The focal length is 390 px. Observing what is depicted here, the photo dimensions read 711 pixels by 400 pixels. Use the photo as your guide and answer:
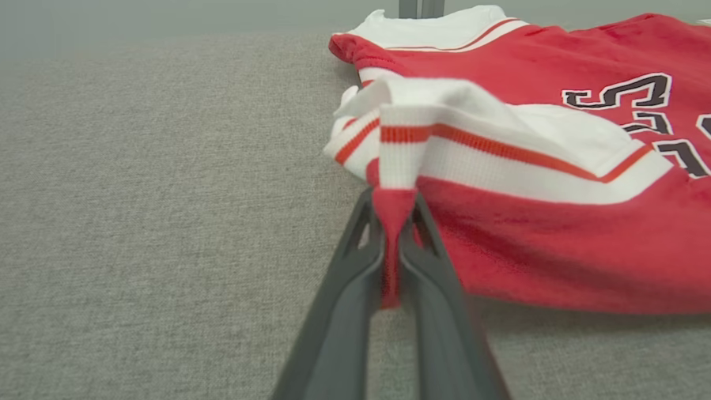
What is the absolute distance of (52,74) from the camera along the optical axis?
0.31 metres

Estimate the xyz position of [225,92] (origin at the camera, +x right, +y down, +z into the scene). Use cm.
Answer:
(-8.8, -7.3, 26.2)

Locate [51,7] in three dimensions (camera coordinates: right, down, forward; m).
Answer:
(-0.473, -0.300, 0.596)

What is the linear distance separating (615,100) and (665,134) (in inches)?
1.62

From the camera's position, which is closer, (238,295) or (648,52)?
(238,295)

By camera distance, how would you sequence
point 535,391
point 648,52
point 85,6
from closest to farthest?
point 535,391, point 648,52, point 85,6

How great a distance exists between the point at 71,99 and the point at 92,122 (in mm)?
47

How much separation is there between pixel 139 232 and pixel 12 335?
0.06 meters

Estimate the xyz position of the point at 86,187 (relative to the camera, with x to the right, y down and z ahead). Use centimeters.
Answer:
(-13.8, -0.7, 20.4)

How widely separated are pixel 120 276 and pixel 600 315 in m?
0.19

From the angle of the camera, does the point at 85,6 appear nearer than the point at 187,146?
No

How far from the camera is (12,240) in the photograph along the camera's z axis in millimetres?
184

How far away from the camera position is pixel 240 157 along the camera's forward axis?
212 mm

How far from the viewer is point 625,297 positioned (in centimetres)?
12.9

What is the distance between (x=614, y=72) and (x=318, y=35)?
23.6cm

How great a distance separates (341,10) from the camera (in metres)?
0.64

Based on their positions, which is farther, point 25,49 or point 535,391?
point 25,49

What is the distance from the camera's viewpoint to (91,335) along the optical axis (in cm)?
15.1

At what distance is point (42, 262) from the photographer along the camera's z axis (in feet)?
0.57

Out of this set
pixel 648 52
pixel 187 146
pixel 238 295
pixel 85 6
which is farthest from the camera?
pixel 85 6

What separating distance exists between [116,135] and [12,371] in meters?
0.14

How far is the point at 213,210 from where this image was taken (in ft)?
0.61

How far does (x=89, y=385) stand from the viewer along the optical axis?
139 mm
